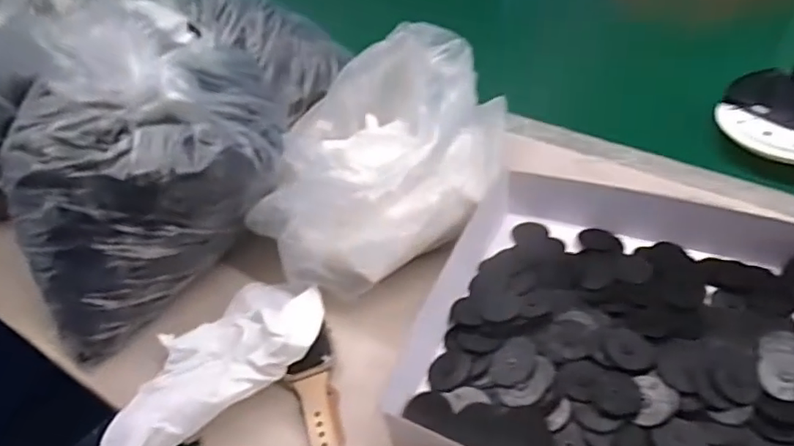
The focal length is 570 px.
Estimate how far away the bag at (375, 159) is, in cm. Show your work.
Edge pixels: (474, 57), (283, 274)
Actual size ≈ 20.4 cm
Apparent size = √((474 - 283)² + (274 - 57)²) = 289 px
Distance from the camera = focal length · actual size / apparent size = 570 · 20.4 / 289 = 40.2 cm
